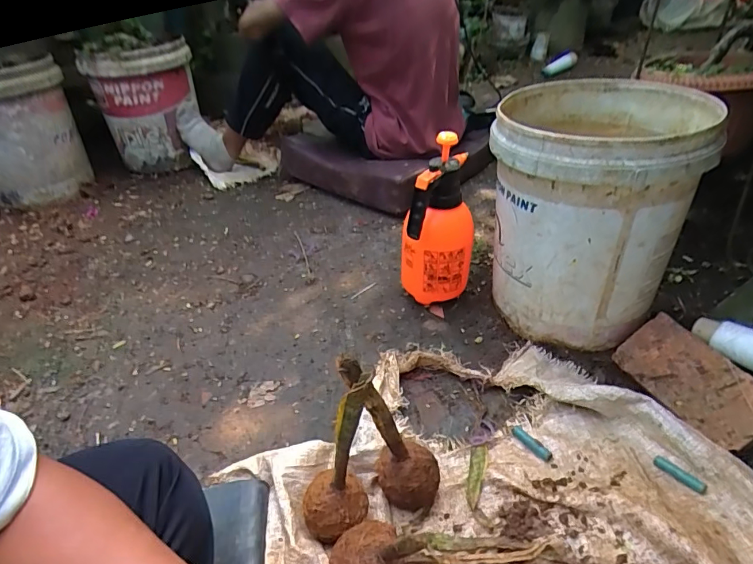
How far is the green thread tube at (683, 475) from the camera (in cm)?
58.0
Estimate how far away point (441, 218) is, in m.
0.77
